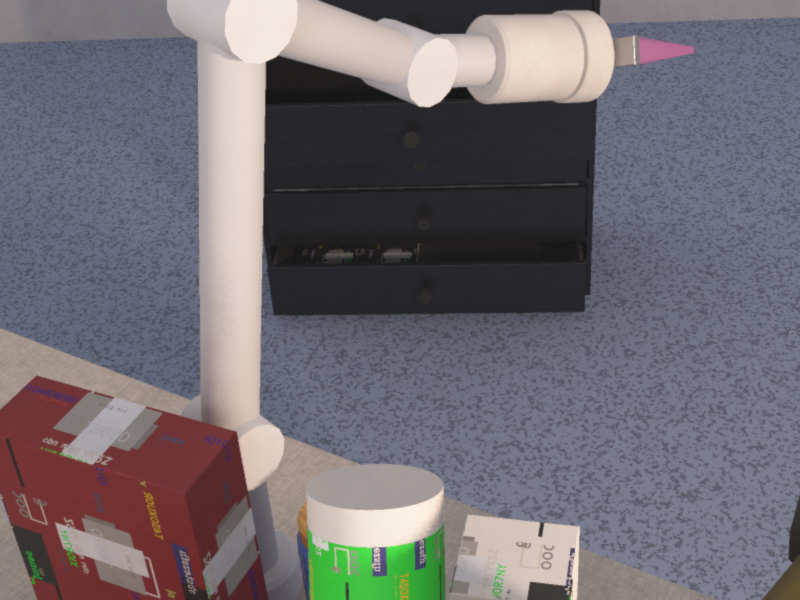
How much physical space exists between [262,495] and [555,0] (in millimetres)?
1380

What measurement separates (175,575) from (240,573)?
1.96 inches

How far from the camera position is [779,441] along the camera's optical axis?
2054 mm

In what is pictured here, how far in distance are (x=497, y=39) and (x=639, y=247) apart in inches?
65.20

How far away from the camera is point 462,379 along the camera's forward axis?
2.237m

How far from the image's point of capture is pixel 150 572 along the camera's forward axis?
31.29 inches

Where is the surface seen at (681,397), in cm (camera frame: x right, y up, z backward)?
(49.5, -17.1, -215.9)

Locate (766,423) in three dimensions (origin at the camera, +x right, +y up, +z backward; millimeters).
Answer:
(624, -210, -2092)

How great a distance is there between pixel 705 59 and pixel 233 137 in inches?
106.62

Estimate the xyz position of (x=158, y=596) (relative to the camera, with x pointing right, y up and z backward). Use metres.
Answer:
(-0.159, -0.195, -0.807)

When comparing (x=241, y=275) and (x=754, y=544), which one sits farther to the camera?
(x=754, y=544)

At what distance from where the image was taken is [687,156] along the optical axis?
9.298ft

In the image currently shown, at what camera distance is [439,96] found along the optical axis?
0.929m

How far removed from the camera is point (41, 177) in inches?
115.96

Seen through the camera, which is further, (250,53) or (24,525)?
(24,525)

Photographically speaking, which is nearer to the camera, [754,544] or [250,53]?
[250,53]

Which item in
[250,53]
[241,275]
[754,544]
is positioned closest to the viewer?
[250,53]

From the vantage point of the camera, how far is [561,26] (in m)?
0.971

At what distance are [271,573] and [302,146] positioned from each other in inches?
49.39

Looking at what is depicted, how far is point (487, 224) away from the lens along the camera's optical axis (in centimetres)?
232.8

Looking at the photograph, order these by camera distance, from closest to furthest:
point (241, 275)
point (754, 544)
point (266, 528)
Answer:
point (241, 275), point (266, 528), point (754, 544)

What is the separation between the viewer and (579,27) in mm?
979

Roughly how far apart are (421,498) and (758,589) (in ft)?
4.799
